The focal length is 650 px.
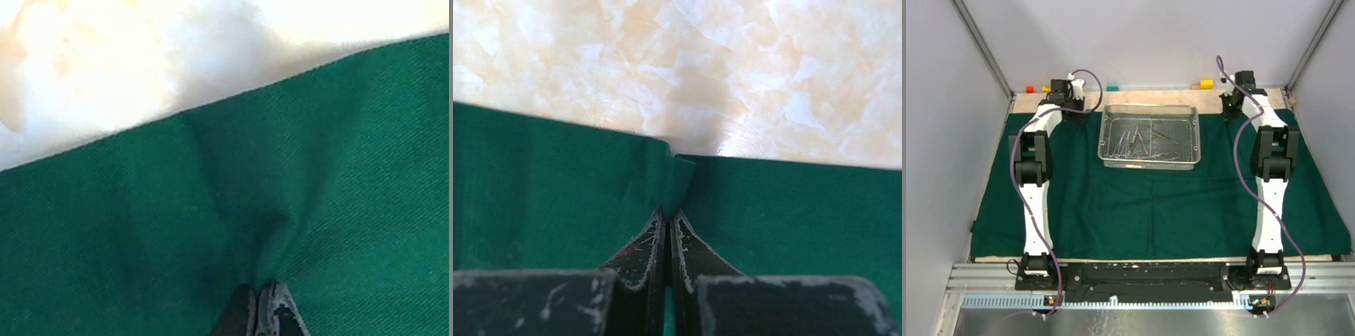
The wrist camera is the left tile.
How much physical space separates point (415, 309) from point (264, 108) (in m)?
0.059

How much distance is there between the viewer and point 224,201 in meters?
0.145

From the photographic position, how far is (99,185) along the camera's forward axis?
0.475 ft

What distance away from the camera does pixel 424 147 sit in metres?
0.145

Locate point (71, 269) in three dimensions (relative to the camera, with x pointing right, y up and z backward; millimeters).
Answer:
(-34, -23, -146)

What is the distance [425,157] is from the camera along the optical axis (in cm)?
14.5

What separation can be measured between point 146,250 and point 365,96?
0.060 metres

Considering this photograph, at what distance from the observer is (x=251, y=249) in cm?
14.6

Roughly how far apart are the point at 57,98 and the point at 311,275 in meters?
0.069

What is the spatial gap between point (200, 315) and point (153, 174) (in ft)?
0.112

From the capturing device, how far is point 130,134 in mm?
144

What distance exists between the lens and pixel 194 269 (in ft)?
0.484

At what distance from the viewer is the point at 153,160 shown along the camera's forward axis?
145 mm

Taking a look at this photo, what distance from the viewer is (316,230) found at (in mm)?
145

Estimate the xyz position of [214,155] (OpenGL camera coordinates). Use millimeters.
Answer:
(-2, 3, -144)

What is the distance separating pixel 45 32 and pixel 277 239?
0.067 m

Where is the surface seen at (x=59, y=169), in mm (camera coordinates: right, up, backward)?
(-36, 0, -144)
